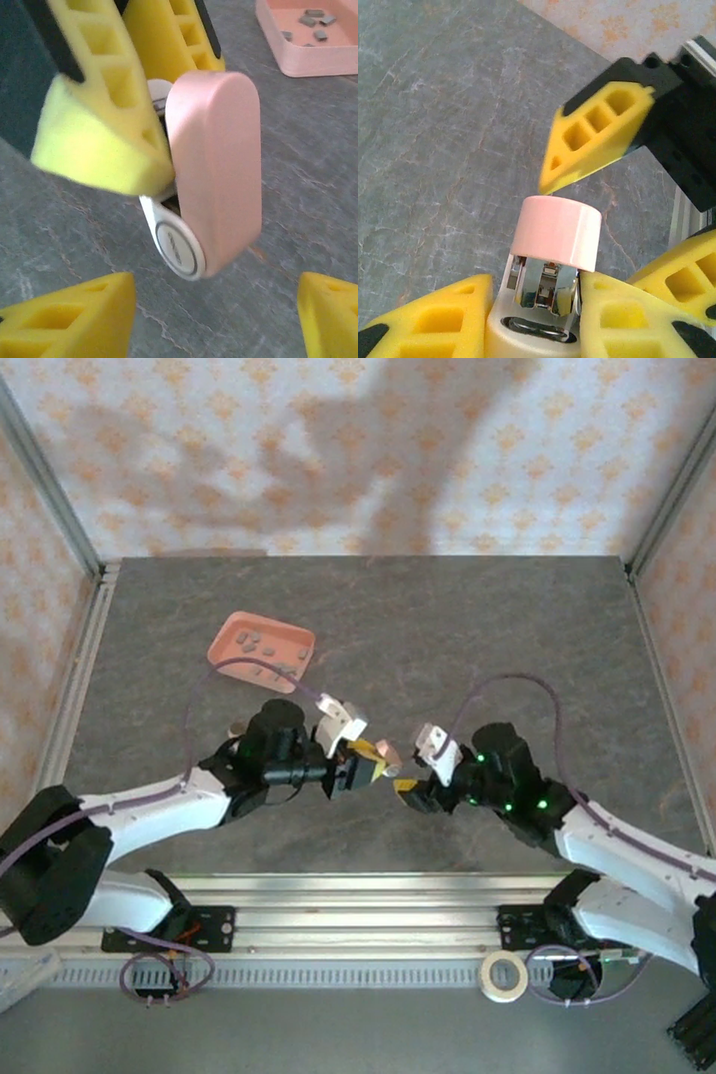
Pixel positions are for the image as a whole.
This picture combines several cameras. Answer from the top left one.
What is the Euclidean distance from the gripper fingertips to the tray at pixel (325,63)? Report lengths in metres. It's 0.318 metres.
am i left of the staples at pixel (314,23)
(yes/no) Yes.
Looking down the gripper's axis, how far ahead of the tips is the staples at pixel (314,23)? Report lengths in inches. The staples at pixel (314,23): 15.9 inches.
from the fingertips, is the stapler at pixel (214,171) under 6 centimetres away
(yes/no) Yes.
